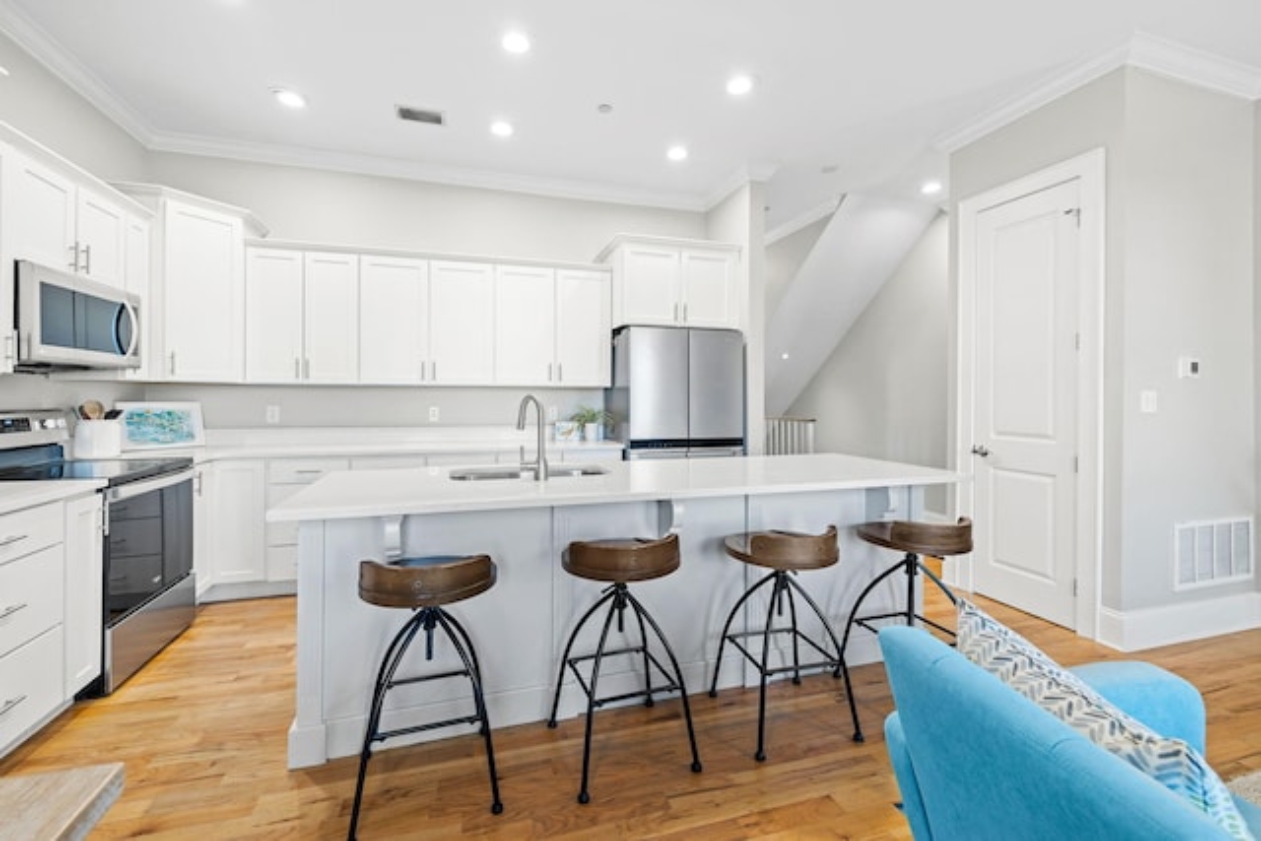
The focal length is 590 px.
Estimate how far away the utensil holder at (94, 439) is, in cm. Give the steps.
Edges: (73, 438), (122, 438)
Physical size ≈ 26.4 cm
Size in the image = 122 − 73 = 49 px
Depth = focal length × physical size ÷ size in the image = 590 × 26.4 ÷ 49 = 317.9 cm
